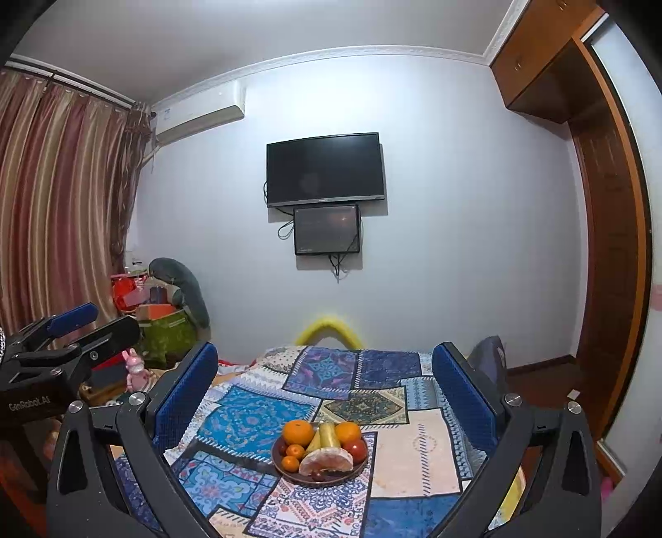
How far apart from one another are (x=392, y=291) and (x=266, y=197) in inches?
39.04

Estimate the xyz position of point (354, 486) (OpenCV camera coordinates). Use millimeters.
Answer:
(57, 384, 344)

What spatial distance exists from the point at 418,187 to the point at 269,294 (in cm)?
119.1

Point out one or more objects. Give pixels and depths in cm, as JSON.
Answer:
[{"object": "plate", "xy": [285, 472], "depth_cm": 37.1}]

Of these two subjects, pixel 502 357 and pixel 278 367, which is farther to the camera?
pixel 502 357

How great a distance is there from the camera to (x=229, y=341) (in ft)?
5.816

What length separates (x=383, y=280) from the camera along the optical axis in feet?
5.100

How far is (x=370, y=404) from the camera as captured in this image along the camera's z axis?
2.093 feet

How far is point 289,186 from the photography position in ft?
4.990

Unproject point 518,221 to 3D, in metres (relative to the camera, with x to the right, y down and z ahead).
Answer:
(1.336, -0.362, 1.352)

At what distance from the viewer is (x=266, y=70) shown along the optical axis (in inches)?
59.99

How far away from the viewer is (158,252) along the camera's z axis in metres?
1.815

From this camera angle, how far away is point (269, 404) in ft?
2.095

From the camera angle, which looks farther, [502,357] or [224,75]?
[224,75]

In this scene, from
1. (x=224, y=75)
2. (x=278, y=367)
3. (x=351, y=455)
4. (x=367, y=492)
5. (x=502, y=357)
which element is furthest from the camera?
(x=224, y=75)

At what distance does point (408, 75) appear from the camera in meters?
1.365

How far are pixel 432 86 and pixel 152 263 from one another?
2.498m

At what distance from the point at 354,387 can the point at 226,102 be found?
6.389ft
